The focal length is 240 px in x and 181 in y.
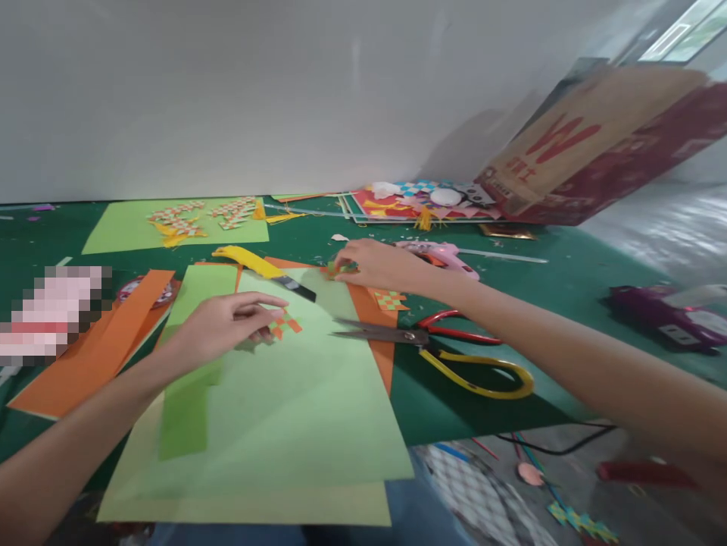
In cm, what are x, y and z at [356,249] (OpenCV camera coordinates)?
(-1.0, -3.9, 31.4)

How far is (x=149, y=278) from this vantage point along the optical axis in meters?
0.27

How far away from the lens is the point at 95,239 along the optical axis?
29.6cm

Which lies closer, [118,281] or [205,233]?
[118,281]

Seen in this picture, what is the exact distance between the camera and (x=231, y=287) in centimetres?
29.8

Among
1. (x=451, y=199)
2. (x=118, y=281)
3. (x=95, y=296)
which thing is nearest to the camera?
(x=95, y=296)

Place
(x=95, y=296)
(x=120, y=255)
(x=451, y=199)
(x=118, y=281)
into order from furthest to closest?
1. (x=451, y=199)
2. (x=120, y=255)
3. (x=118, y=281)
4. (x=95, y=296)

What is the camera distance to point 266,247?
0.39 m

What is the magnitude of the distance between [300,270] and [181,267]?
0.18 metres

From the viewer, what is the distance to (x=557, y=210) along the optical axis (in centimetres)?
54.9

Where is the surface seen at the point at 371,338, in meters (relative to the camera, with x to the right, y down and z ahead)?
(0.008, 0.099, 0.296)

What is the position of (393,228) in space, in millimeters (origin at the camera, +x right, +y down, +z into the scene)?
(51, -112, 504)

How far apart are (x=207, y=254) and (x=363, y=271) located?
246 mm

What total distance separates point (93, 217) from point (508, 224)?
80.7 cm

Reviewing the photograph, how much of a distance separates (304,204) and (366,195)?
14.0 cm

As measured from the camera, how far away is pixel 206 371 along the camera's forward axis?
0.21 meters

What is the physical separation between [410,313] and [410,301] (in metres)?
0.02

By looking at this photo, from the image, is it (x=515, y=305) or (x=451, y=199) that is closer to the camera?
(x=515, y=305)

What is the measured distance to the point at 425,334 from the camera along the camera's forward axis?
1.032 ft

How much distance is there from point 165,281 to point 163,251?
0.310ft

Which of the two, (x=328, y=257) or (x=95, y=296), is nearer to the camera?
(x=95, y=296)

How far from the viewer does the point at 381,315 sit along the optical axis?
329mm

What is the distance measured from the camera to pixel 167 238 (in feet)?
1.12
